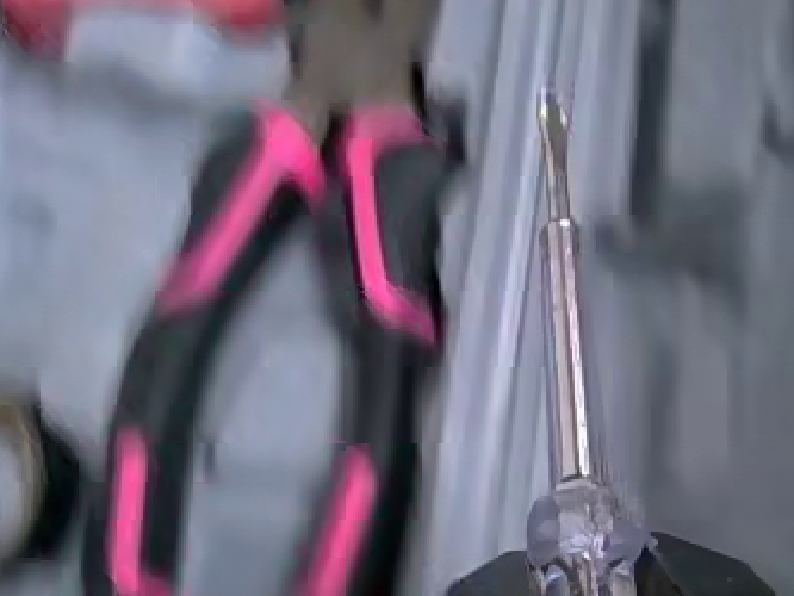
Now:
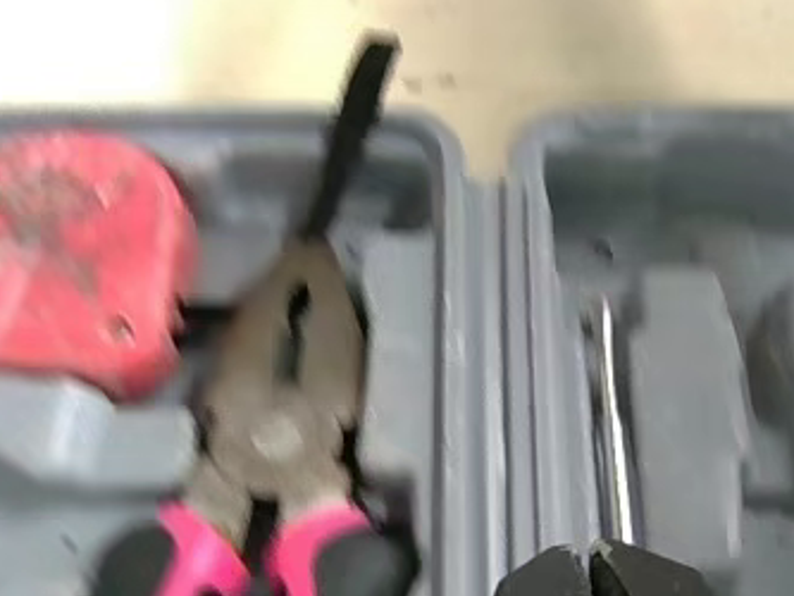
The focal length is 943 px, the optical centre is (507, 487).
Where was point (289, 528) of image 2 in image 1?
[359, 132]
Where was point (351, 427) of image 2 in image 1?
[420, 54]
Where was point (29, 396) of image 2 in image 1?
[158, 25]
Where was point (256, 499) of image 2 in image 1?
[335, 112]
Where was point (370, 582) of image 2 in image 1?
[422, 179]
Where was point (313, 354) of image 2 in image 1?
out of view
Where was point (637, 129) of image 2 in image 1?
out of view
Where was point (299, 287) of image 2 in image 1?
out of view
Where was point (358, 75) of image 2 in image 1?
out of view
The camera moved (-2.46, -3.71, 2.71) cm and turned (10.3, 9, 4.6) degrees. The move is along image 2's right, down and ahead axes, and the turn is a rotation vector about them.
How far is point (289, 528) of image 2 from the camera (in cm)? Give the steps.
Match in image 1: (359, 132)
Lens distortion: small
Corrected for the turn = (359, 132) rotated by (-10.3, -9, -4.6) degrees = (192, 324)
Shift in y = 324 − 528 = -204 px
Pixels from centre = 324 − 487 = -163 px
Depth = (focal length × move down − pixels from centre × move ahead) ÷ shift = (943 × (-3.71) − (-163) × 2.71) ÷ (-204) = (-3498.53 − (-441.73)) ÷ (-204) = -3056.8 ÷ (-204) = 15.0 cm
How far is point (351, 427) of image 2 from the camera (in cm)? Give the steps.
Match in image 1: (420, 54)
Lens distortion: small
Corrected for the turn = (420, 54) rotated by (-10.3, -9, -4.6) degrees = (250, 250)
Shift in y = 250 − 427 = -177 px
Pixels from centre = 250 − 487 = -237 px
Depth = (focal length × move down − pixels from centre × move ahead) ÷ shift = (943 × (-3.71) − (-237) × 2.71) ÷ (-177) = (-3498.53 − (-642.27)) ÷ (-177) = -2856.26 ÷ (-177) = 16.1 cm
